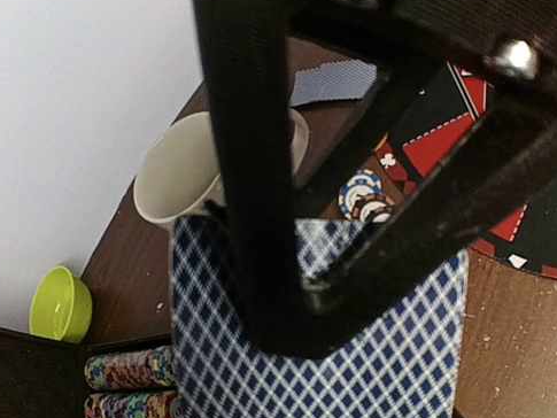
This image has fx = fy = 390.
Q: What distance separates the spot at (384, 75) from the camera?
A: 4.0 inches from the camera.
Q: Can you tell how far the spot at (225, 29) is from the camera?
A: Roughly 1.5 inches.
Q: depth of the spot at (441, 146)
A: 13.1 inches, roughly.
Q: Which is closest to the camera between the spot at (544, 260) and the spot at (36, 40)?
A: The spot at (544, 260) is closer to the camera.
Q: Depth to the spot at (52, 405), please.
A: The camera is 13.2 inches from the spot at (52, 405).
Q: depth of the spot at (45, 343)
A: Somewhere near 14.3 inches.
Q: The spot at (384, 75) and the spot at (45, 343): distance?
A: About 17.1 inches, straight-line.
